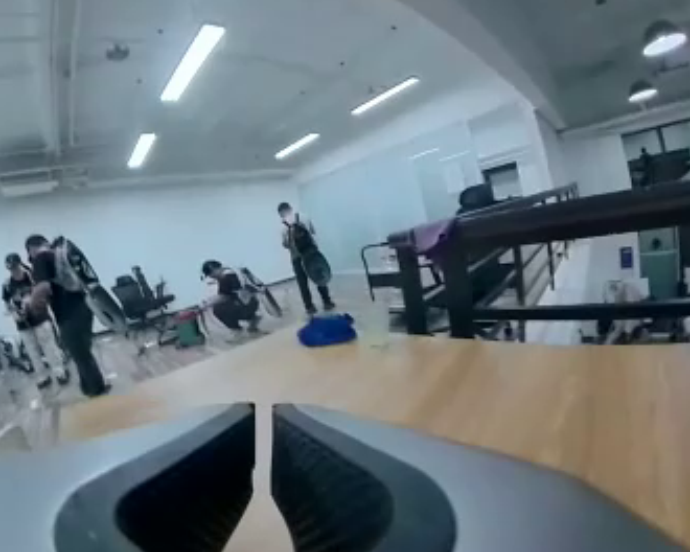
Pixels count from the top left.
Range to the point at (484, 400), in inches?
20.2 in.

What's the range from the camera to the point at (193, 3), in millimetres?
2252 mm.

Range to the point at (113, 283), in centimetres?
462.6 cm.

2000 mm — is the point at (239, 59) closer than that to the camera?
Nope.

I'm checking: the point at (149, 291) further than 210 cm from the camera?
Yep.

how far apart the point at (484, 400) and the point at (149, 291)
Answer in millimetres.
5831 mm.

